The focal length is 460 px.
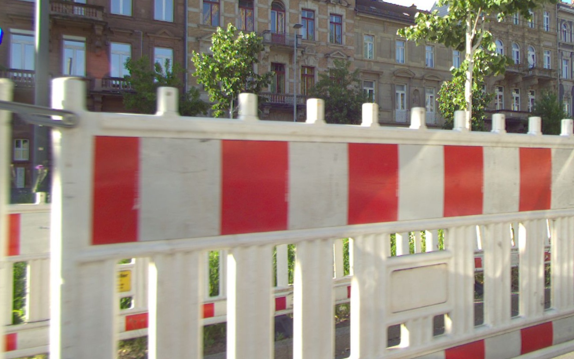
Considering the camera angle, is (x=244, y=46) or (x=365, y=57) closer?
(x=244, y=46)

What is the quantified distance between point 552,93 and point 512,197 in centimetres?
3975

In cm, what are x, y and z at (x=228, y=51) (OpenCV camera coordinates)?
(-168, -365, 1351)

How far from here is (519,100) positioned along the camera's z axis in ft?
133

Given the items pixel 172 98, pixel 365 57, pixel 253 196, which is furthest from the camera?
pixel 365 57

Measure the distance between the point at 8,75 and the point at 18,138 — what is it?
3193mm

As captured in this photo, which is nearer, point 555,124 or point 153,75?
point 153,75

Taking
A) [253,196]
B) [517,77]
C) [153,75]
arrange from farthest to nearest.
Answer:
[517,77], [153,75], [253,196]

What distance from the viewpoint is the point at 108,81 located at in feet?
85.2

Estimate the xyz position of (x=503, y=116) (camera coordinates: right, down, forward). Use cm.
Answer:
(1884, -526, 3753)

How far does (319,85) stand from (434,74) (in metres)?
12.8

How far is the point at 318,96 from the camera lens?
2709 cm

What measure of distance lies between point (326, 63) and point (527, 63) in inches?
887

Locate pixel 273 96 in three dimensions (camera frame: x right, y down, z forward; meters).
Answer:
(-0.82, -5.24, 29.87)

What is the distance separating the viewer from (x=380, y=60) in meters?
34.1

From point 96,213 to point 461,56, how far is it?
4510 mm

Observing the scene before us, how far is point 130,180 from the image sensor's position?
2759 centimetres

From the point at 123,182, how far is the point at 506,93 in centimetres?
3293

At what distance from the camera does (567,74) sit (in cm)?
4352

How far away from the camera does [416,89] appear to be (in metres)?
35.7

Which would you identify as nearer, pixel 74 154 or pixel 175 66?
pixel 175 66

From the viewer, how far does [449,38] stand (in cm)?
591

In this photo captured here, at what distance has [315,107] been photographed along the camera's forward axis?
1212 inches
